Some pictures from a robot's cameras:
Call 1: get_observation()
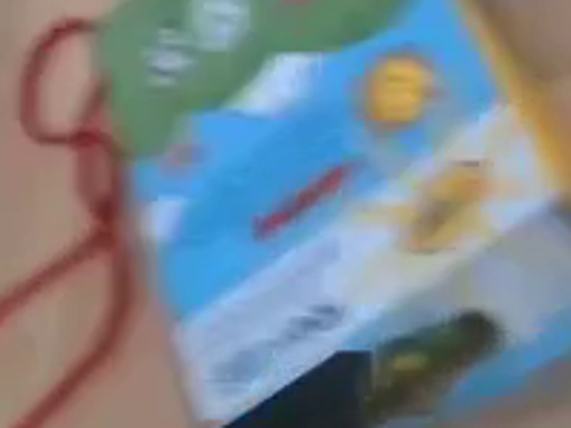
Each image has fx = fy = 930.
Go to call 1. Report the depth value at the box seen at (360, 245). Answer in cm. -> 14.9 centimetres
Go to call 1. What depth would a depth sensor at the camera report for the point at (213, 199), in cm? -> 17.1 centimetres
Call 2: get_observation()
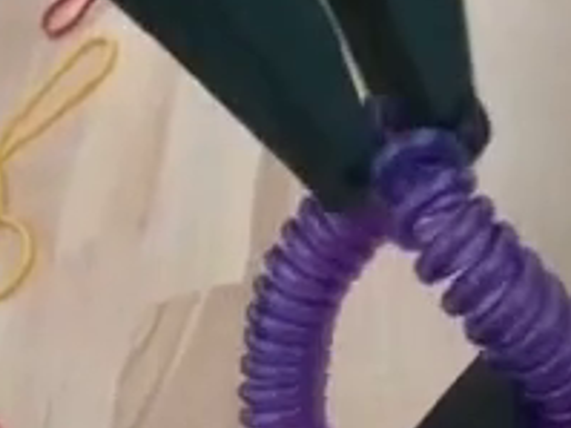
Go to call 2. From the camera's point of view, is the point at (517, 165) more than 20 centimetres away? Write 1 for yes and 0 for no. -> 1
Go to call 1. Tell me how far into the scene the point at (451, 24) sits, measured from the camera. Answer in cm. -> 14.9 centimetres
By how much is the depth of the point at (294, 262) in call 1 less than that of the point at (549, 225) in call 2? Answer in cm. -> 10.8 centimetres
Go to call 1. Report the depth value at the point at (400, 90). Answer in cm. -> 15.2 centimetres
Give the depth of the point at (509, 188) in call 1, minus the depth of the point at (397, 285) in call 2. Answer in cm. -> -14.8 centimetres
